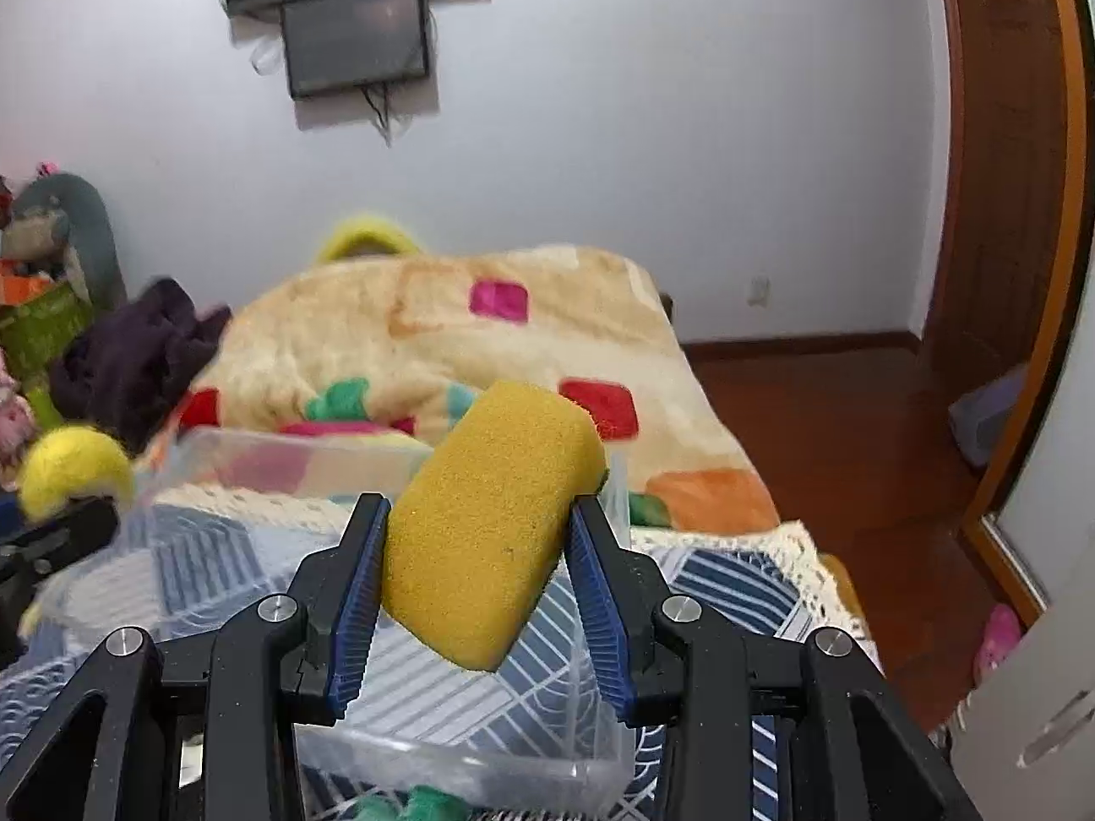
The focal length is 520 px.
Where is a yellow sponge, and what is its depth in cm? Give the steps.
Position in the image: (488, 526)
Endpoints: (413, 478), (558, 557)
Size in pixels = sqrt((558 - 413)^2 + (557 - 478)^2) = 165 px
Real size ≈ 3.6 cm
Depth = focal length * real size / size in pixels = 520 * 3.6 / 165 = 11.3 cm
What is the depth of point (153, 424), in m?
0.665
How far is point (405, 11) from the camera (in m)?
1.098
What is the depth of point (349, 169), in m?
1.383
